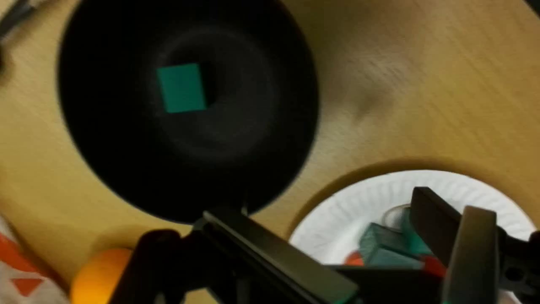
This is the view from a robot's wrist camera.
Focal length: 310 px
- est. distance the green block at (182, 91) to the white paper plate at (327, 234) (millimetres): 175
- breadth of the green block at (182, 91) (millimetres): 30
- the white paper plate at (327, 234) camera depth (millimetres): 282
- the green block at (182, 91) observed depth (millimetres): 226
